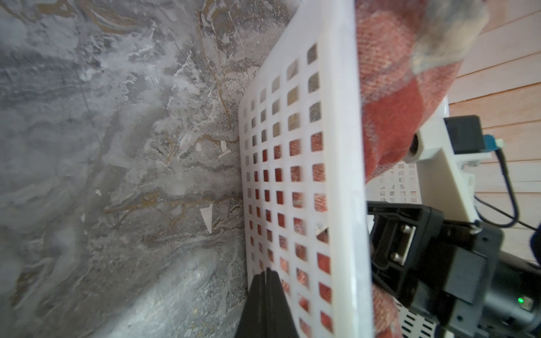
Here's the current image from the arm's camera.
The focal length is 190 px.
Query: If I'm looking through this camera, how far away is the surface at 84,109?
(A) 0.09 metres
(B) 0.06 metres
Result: (A) 0.09 metres
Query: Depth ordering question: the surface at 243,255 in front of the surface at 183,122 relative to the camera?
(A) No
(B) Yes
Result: (A) No
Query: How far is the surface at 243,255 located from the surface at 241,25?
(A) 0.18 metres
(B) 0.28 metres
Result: (A) 0.18 metres
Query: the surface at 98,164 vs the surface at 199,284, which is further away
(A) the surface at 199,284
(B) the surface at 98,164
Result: (A) the surface at 199,284
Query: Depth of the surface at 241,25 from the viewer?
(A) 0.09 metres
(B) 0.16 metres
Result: (B) 0.16 metres
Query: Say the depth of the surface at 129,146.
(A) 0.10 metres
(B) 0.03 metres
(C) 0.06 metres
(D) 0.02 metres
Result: (A) 0.10 metres
